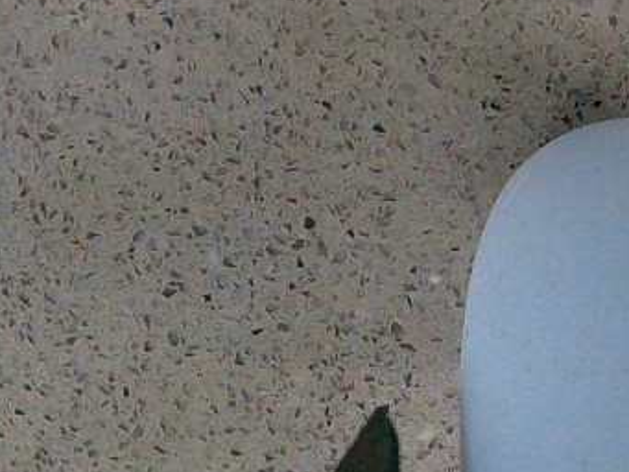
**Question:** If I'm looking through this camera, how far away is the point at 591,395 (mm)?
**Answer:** 67 millimetres or so.

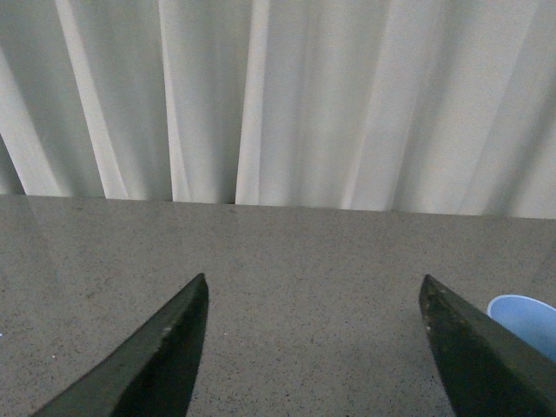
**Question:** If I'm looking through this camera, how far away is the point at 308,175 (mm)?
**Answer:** 643 millimetres or so.

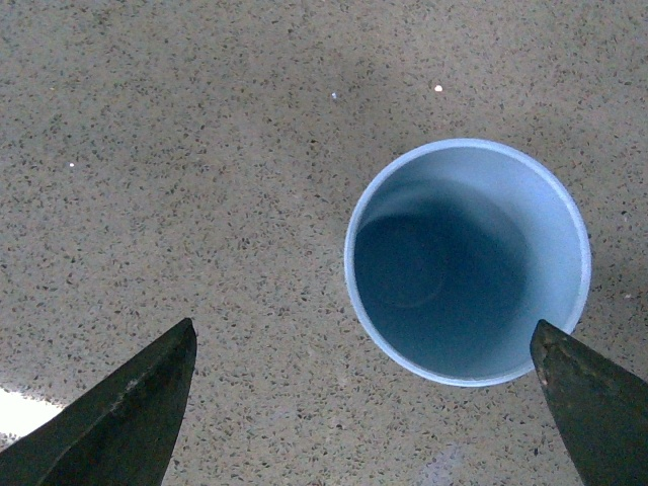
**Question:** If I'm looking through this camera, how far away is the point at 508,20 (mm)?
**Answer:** 248 millimetres or so.

